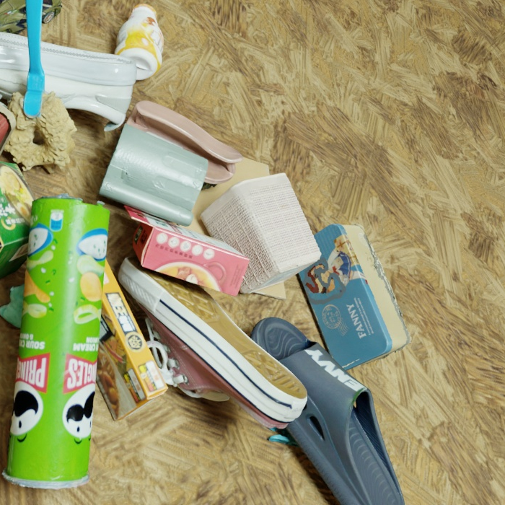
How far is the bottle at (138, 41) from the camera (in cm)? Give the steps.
Edge pixels: (149, 5), (136, 80)
Real size parallel to the image plane: about 10.1 cm
Size in pixels = sqrt((149 - 136)^2 + (80 - 5)^2) = 76 px
Focal length: about 660 px
Distance = focal length * real size / size in pixels = 660 * 10.1 / 76 = 87.7 cm
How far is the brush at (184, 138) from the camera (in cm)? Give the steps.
Edge pixels: (133, 109), (234, 174)
Real size parallel to the image plane: about 14.5 cm
Size in pixels = sqrt((234 - 133)^2 + (174 - 109)^2) = 120 px
Distance = focal length * real size / size in pixels = 660 * 14.5 / 120 = 79.8 cm
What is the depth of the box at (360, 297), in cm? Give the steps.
Edge pixels: (325, 227), (378, 357)
Real size parallel to the image plane: about 17.3 cm
Size in pixels = sqrt((378 - 325)^2 + (357 - 227)^2) = 140 px
Distance = focal length * real size / size in pixels = 660 * 17.3 / 140 = 81.6 cm
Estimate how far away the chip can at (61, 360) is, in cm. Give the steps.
Edge pixels: (68, 195), (44, 489)
Real size parallel to the image plane: about 25.0 cm
Size in pixels = sqrt((68 - 44)^2 + (489 - 195)^2) = 295 px
Distance = focal length * real size / size in pixels = 660 * 25.0 / 295 = 55.9 cm
